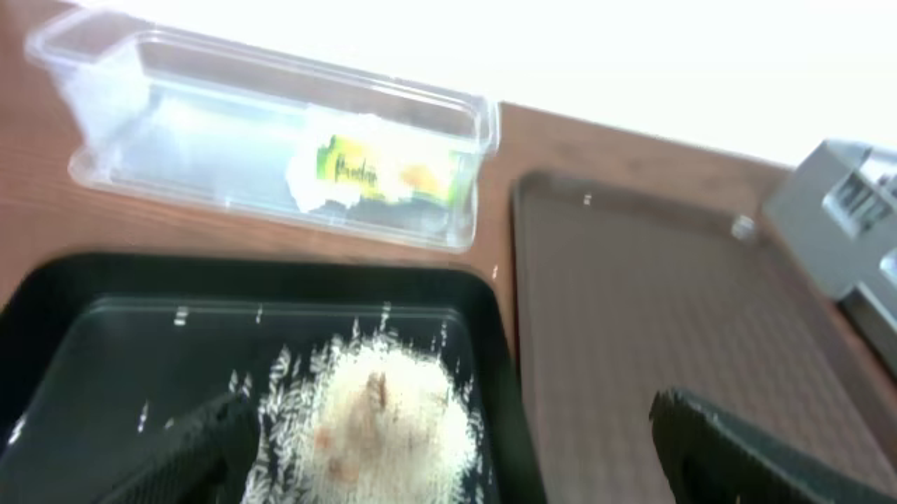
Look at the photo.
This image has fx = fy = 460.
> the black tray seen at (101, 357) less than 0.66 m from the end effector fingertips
yes
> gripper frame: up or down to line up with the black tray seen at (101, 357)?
down
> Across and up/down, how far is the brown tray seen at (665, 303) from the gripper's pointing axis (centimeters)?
19.0 cm to the right and 14.6 cm down
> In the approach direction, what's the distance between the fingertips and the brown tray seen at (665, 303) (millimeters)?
about 274 mm
